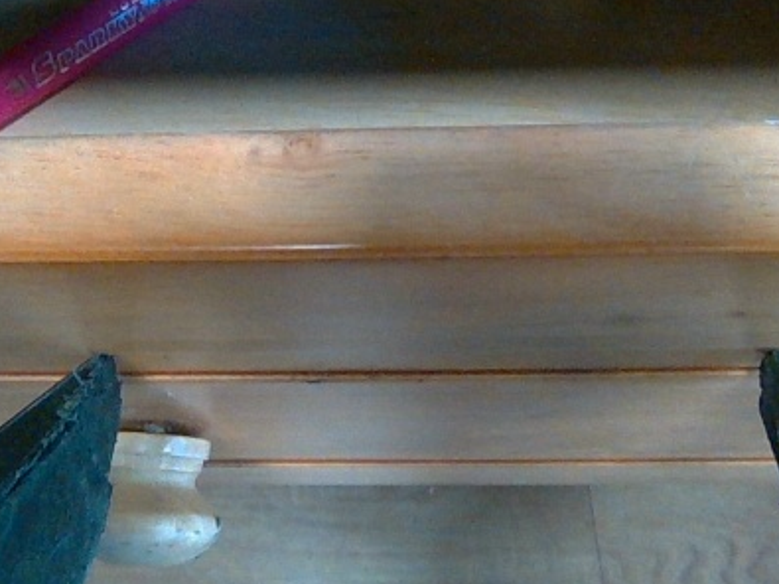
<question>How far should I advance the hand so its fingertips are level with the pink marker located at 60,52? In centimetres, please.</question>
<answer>13.0</answer>
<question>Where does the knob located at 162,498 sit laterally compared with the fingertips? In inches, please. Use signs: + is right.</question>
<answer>-1.4</answer>
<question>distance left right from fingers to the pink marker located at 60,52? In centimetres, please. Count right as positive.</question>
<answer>-9.2</answer>
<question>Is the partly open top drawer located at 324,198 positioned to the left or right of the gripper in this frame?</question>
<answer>left</answer>
